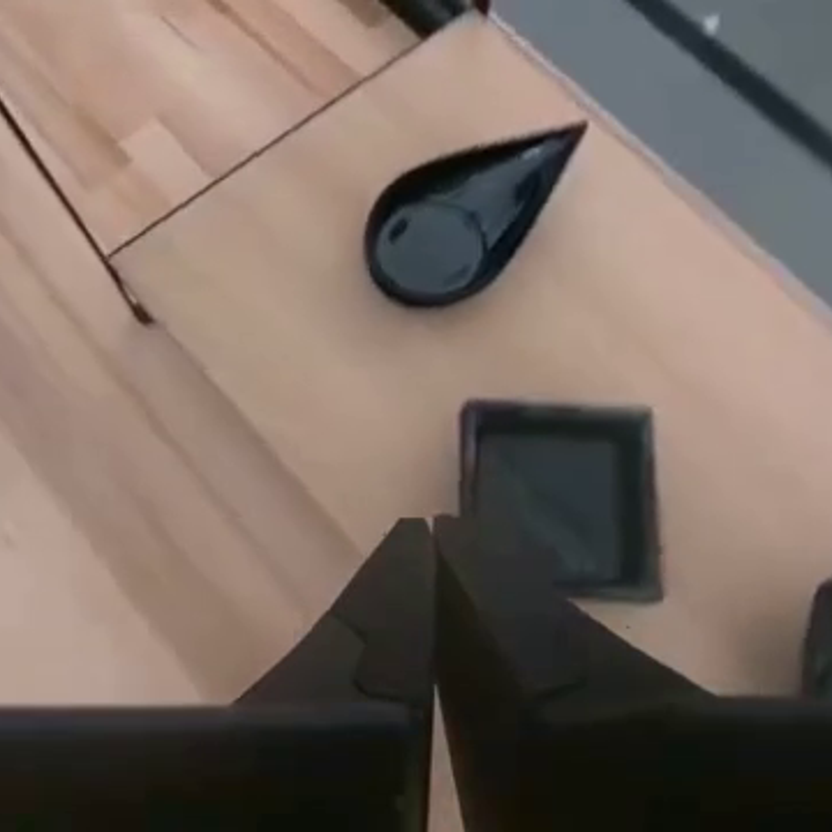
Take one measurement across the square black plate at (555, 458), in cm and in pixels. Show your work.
Actual size ≈ 6.3 cm
Edge pixels: (461, 501), (655, 501)
Size in the image = 655 - 461 = 194 px
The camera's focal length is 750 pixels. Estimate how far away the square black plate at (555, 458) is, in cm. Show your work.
Distance from the camera = focal length × actual size / size in the image = 750 × 6.3 / 194 = 24.4 cm
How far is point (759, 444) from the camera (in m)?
0.273
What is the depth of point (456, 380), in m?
0.276
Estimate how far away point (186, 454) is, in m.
0.312
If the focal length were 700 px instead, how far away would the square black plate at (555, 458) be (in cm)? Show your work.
Distance from the camera = focal length × actual size / size in the image = 700 × 6.3 / 194 = 22.7 cm
